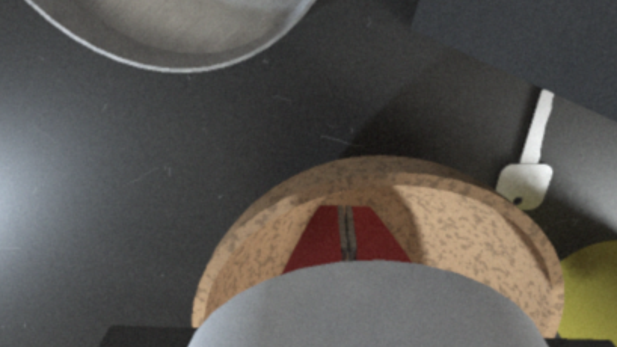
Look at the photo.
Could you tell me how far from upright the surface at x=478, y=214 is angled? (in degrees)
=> 28
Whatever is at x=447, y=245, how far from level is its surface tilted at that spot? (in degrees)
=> 48
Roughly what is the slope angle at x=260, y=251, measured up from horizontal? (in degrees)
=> 53
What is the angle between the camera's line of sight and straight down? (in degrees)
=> 26
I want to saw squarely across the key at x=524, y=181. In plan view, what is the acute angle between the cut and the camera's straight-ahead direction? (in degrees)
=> 89
